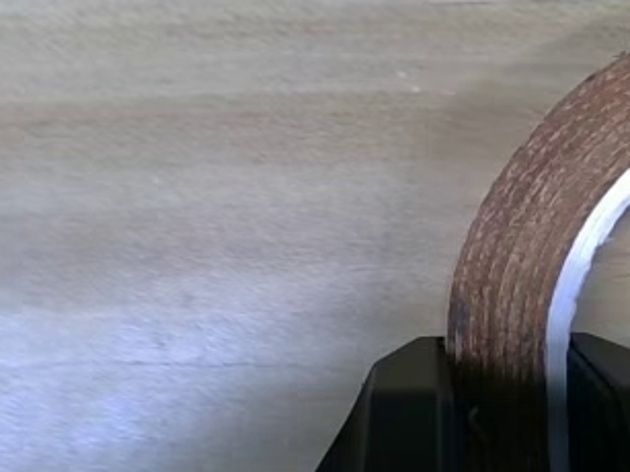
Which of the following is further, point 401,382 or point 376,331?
point 376,331

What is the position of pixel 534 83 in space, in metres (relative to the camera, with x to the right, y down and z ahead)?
(0.032, -0.022, 0.114)

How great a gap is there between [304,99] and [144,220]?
1.09 inches

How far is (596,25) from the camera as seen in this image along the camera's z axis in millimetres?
115

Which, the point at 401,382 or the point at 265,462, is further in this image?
the point at 265,462

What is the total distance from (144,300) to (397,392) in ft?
0.153

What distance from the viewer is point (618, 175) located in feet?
0.305

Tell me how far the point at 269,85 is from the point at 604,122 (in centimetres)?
4.7

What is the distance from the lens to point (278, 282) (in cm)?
11.1

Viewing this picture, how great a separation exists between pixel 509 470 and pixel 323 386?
0.029m

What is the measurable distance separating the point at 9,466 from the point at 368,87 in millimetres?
70

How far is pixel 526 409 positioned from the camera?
89 mm

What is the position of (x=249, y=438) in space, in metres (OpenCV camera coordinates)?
(-0.008, 0.027, 0.107)

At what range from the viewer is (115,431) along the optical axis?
109 millimetres

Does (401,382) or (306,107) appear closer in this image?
(401,382)

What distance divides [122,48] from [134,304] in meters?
0.037

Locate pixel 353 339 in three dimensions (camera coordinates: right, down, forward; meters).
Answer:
(0.006, 0.014, 0.109)

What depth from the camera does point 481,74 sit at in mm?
115

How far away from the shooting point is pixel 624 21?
0.115m

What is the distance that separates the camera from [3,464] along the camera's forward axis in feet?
0.359

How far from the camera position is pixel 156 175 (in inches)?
4.54
